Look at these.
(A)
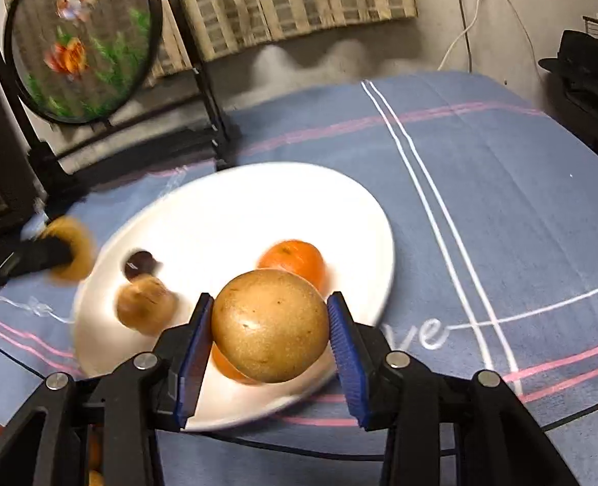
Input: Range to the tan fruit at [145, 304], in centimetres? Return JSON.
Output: {"value_cm": 20.1}
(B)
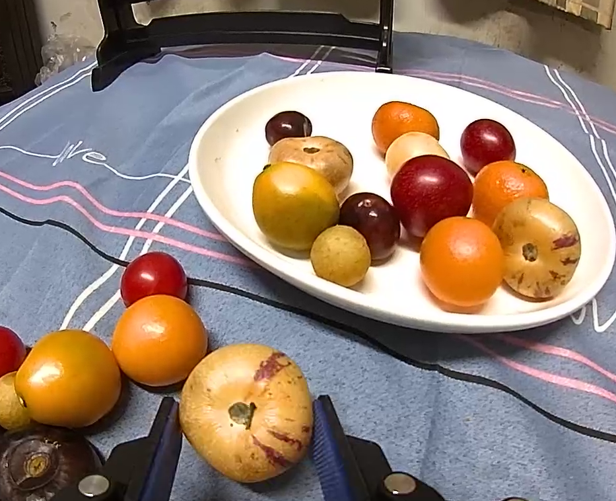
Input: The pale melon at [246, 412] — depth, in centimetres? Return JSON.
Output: {"value_cm": 10.2}
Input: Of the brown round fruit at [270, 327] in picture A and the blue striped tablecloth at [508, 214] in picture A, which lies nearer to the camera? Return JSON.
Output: {"value": "brown round fruit"}
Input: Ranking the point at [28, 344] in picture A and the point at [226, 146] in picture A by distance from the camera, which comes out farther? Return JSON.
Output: {"value": "point at [226, 146] in picture A"}
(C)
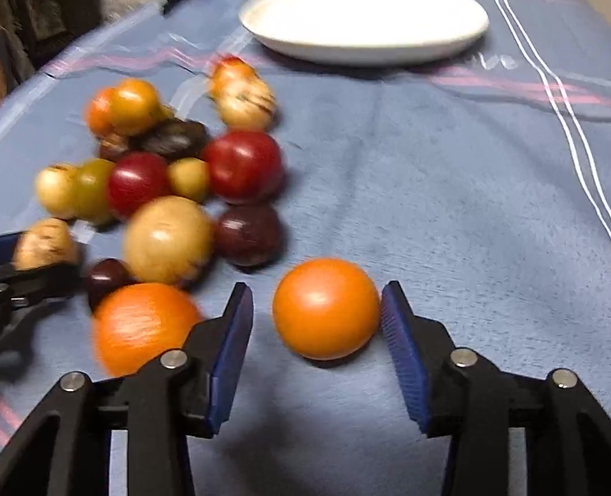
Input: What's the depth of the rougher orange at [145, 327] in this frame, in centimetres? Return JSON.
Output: {"value_cm": 10.8}
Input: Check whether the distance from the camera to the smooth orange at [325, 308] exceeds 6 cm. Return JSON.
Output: {"value": true}
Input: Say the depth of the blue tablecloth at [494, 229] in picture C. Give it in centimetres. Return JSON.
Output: {"value_cm": 15.1}
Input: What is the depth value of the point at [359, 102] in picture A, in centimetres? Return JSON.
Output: {"value_cm": 42.6}
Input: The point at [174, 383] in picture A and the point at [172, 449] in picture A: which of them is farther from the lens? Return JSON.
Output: {"value": "point at [172, 449] in picture A"}
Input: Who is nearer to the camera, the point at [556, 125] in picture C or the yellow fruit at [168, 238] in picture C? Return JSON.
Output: {"value": "yellow fruit at [168, 238] in picture C"}
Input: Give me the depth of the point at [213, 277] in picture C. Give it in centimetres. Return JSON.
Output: {"value_cm": 16.2}
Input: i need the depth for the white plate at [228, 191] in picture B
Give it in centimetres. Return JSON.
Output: {"value_cm": 22.0}
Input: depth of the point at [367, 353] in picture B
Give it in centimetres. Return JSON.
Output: {"value_cm": 16.0}
